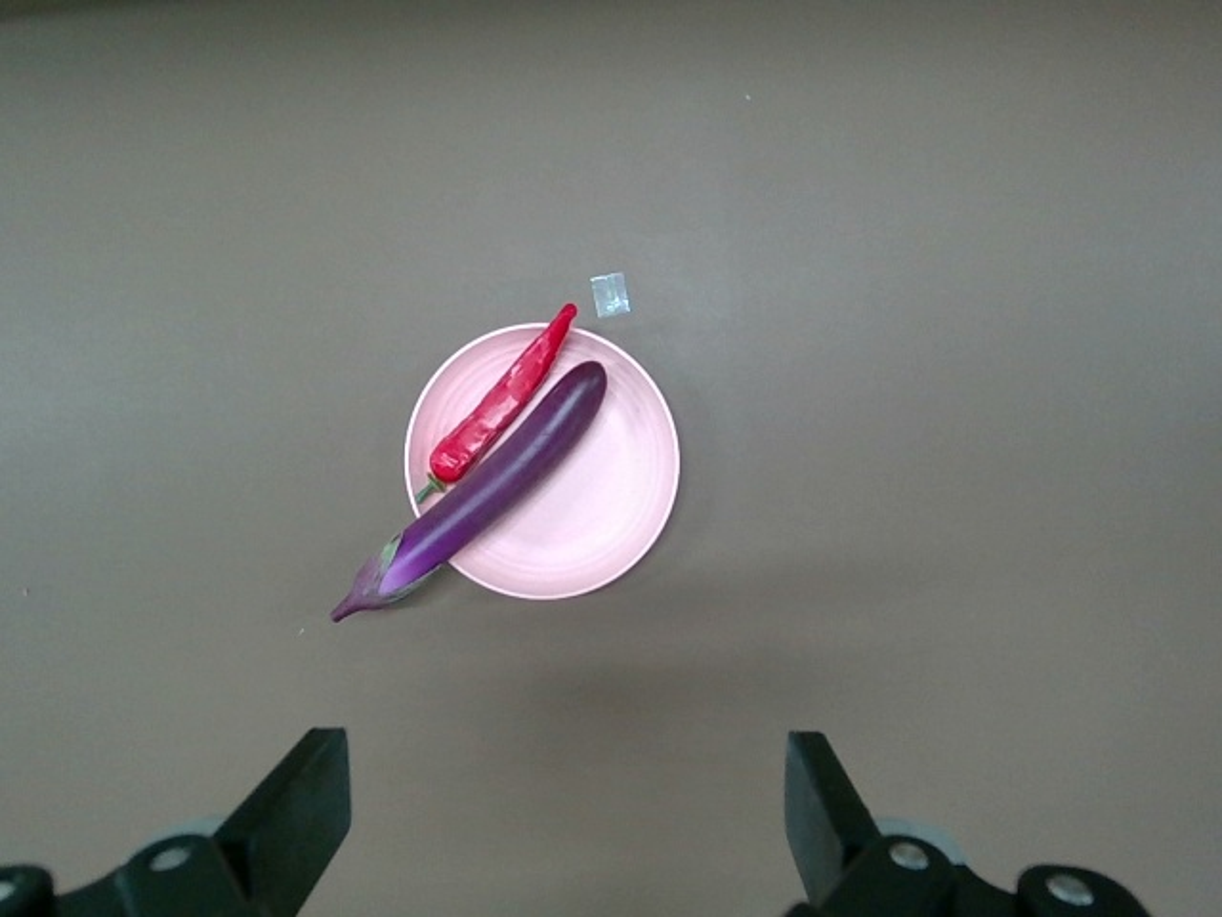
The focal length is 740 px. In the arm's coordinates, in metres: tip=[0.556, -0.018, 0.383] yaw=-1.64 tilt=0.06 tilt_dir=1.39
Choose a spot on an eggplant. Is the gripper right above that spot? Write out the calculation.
Eggplant: at (545, 438)
Going straight down, the gripper lands at: (632, 509)
Error right in the picture ≈ -0.057 m
Error up in the picture ≈ 0.054 m
Picture right, in the arm's axes = (cos(yaw), sin(yaw)) = (cos(-1.64), sin(-1.64)) = (-0.069, -0.998)
Picture up, in the arm's axes = (-sin(yaw), cos(yaw)) = (0.998, -0.069)
Move = error right · picture right + error up · picture up = -0.057 · (-0.069, -0.998) + 0.054 · (0.998, -0.069) = (0.058, 0.053) m
Goal = tip + move = (0.556, -0.018) + (0.058, 0.053) = (0.614, 0.035) m
Length of the move = √(0.058² + 0.053²) = 0.079 m
Lined up (within 0.02 m)? 0.079 ≥ 0.02, so no
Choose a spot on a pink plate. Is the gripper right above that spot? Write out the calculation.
Pink plate: at (592, 520)
Going straight down, the gripper lands at: (632, 509)
Error right in the picture ≈ -0.030 m
Error up in the picture ≈ -0.008 m
Picture right, in the arm's axes = (cos(yaw), sin(yaw)) = (cos(-1.64), sin(-1.64)) = (-0.069, -0.998)
Picture up, in the arm's axes = (-sin(yaw), cos(yaw)) = (0.998, -0.069)
Move = error right · picture right + error up · picture up = -0.030 · (-0.069, -0.998) + (-0.008) · (0.998, -0.069) = (-0.006, 0.030) m
Goal = tip + move = (0.556, -0.018) + (-0.006, 0.030) = (0.550, 0.012) m
Length of the move = √((-0.006)² + 0.030²) = 0.031 m
Lined up (within 0.02 m)? 0.031 ≥ 0.02, so no
